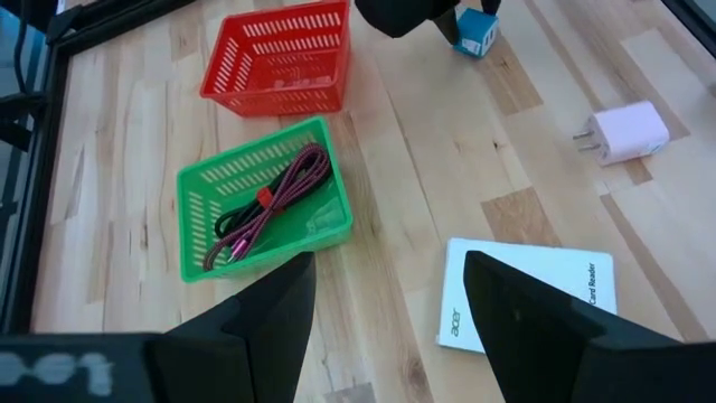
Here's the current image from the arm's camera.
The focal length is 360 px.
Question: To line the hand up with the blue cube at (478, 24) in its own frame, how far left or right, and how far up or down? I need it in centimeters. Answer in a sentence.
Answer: The alignment correction needed for the blue cube at (478, 24) in the end effector's frame is 10.4 centimeters to the right and 10.2 centimeters up.

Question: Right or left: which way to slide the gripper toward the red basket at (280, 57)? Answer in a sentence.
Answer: In the photo, the red basket at (280, 57) is found to the left of the gripper.

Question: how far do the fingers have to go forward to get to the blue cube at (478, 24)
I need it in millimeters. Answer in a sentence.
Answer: The approach depth from the fingertips to the blue cube at (478, 24) is about 298 millimeters.

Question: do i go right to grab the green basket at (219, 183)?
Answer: no

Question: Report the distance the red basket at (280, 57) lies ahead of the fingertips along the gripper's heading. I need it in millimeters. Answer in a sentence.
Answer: The fingertips would draw even with the red basket at (280, 57) after a forward move of 381 millimeters.

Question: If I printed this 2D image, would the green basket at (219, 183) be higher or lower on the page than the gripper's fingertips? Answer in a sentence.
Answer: The green basket at (219, 183) is higher in the 2D image.

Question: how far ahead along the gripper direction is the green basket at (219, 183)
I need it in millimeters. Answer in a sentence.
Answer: The gripper's remaining advance to be level with the green basket at (219, 183) is 251 millimeters.

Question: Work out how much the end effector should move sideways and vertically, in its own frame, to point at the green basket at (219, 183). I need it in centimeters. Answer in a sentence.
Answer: The alignment correction needed for the green basket at (219, 183) in the tool frame is 15.2 centimeters to the left and 4.7 centimeters down.

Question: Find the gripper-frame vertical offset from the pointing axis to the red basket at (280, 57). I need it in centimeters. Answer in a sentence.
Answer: The gripper's vertical error to the red basket at (280, 57), expressed in its own frame, is 7.5 centimeters up.

